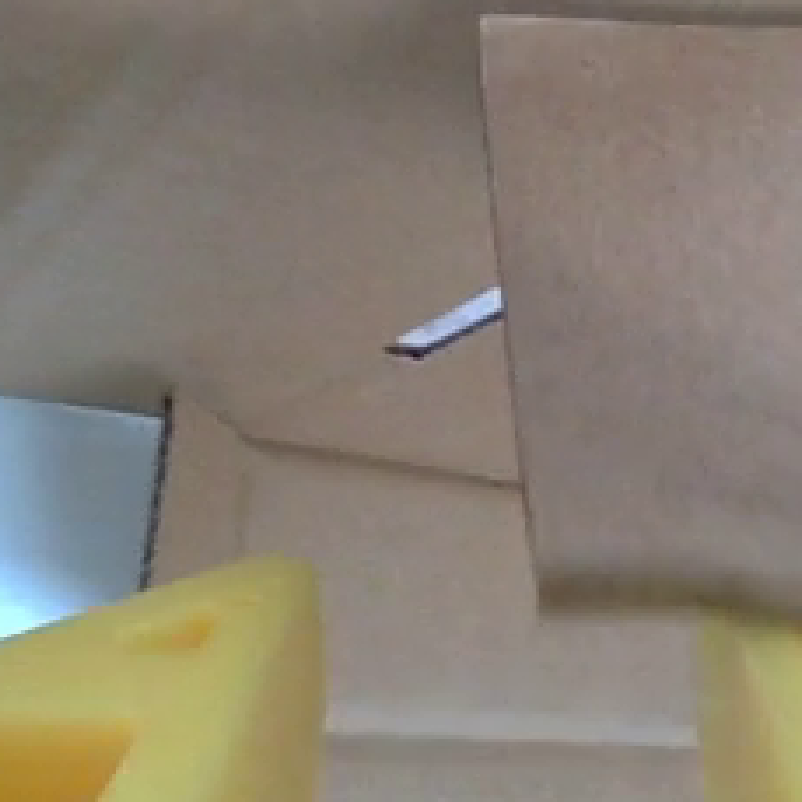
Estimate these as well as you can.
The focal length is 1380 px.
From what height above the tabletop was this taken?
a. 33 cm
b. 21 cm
b
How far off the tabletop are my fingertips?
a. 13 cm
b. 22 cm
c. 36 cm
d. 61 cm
a
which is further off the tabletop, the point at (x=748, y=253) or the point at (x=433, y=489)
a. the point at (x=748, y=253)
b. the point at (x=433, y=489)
a
